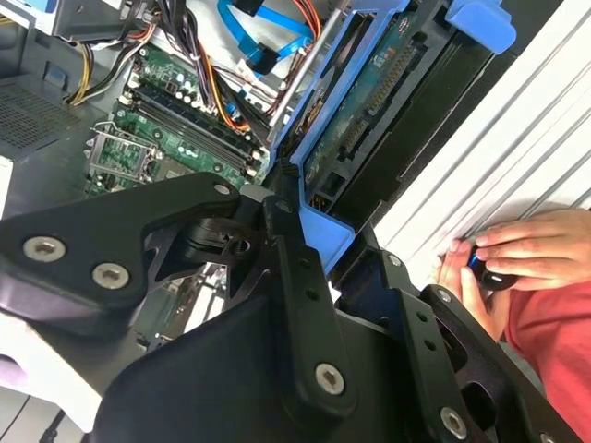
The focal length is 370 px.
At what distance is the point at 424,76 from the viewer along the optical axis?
111 millimetres

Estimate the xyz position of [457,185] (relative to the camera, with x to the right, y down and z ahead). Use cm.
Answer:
(19.7, -4.2, 44.0)

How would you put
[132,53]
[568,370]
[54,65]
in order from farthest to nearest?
[568,370] → [54,65] → [132,53]

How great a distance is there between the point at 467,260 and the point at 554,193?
0.429 ft

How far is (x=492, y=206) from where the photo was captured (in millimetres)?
452

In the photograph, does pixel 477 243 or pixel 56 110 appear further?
pixel 477 243

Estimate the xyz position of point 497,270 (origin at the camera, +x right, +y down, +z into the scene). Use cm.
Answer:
(23.7, 5.9, 42.3)

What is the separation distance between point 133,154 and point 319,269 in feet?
1.280

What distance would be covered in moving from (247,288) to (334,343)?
0.129ft

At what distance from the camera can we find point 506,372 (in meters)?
0.092

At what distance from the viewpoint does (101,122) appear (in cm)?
38.9

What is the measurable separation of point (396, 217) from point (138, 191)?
1.349 feet

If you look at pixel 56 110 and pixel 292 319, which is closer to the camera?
pixel 292 319

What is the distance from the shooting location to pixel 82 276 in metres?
0.063

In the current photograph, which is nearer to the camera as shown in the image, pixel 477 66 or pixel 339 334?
pixel 339 334

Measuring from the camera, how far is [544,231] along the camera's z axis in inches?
15.94

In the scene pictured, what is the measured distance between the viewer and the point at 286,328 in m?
0.070

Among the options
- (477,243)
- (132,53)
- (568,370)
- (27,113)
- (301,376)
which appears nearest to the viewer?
(301,376)

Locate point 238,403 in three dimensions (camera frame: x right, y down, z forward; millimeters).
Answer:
(-9, 30, 59)

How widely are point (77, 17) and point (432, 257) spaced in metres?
0.457

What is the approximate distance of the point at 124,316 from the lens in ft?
0.212

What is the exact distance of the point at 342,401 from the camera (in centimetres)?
6.0

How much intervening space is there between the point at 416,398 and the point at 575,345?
0.631 meters
